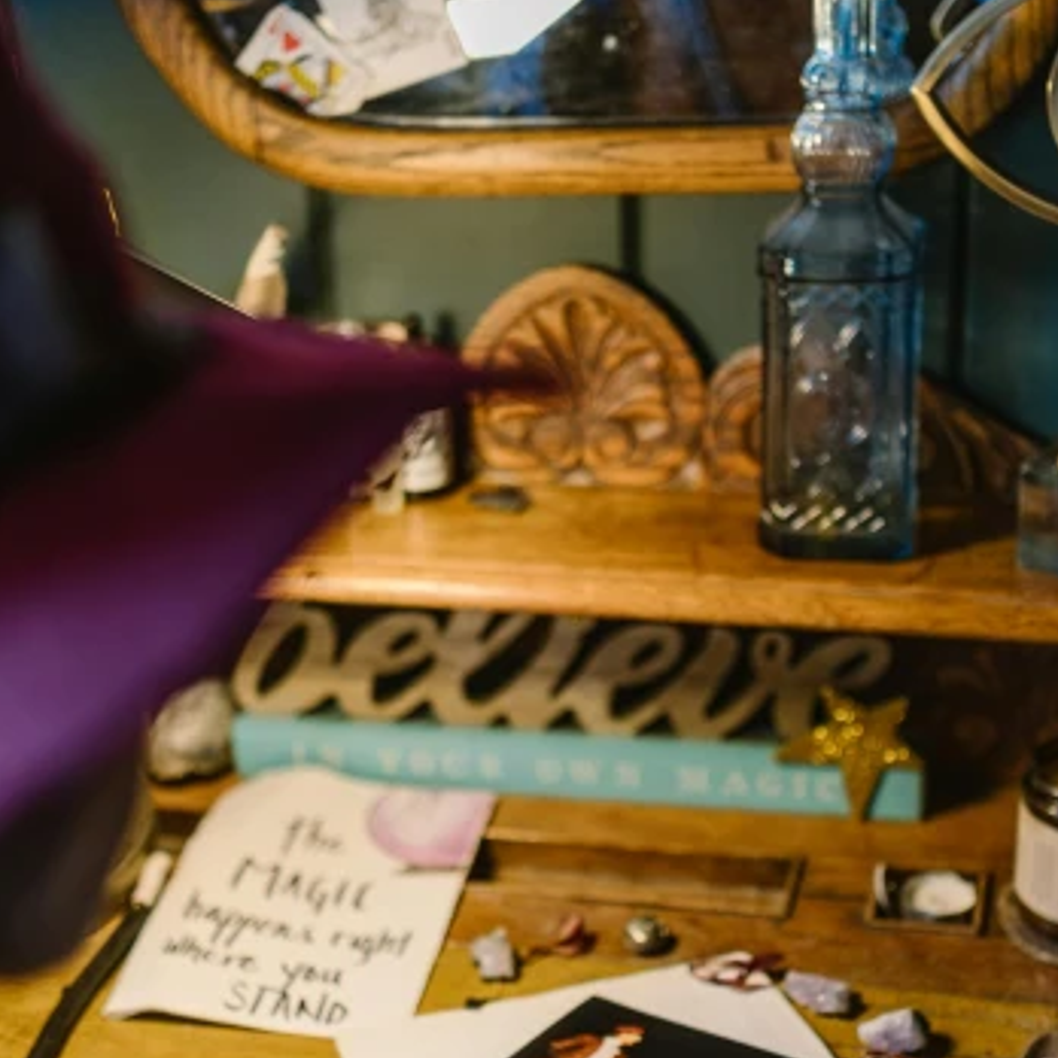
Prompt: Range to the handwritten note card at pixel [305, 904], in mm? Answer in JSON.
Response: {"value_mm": 1104}

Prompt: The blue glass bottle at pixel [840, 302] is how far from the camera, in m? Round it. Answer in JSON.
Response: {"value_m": 1.07}

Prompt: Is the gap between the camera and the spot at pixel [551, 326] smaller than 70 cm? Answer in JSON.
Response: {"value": false}

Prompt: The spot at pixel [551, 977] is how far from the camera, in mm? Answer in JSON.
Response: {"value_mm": 1065}

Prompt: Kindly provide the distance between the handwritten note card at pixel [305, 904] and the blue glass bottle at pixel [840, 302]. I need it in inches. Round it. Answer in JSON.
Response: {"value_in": 14}

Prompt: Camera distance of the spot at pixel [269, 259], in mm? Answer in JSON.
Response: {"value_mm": 1162}

